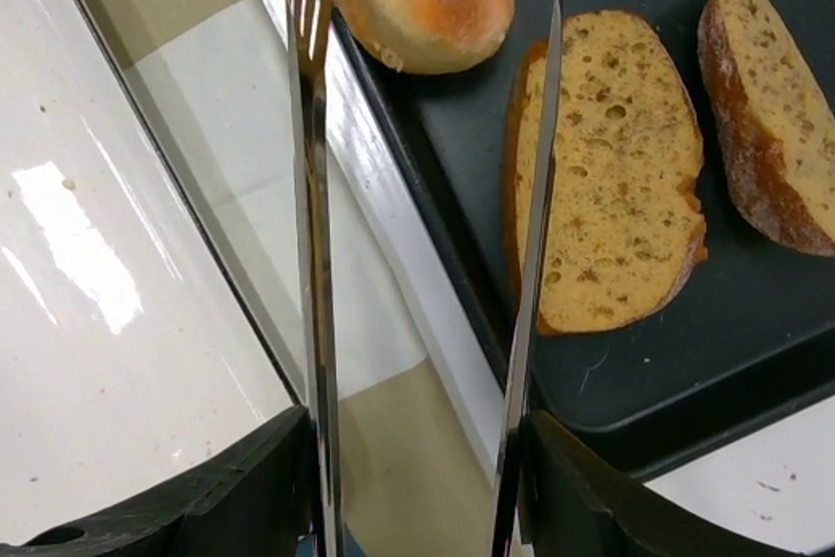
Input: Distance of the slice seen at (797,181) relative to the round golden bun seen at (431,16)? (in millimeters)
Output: about 123 mm
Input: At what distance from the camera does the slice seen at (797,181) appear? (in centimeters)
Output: about 20 cm
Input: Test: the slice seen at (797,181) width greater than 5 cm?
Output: no
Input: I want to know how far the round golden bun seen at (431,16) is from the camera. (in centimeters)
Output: about 18 cm
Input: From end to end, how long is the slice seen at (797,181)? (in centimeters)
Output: about 9 cm
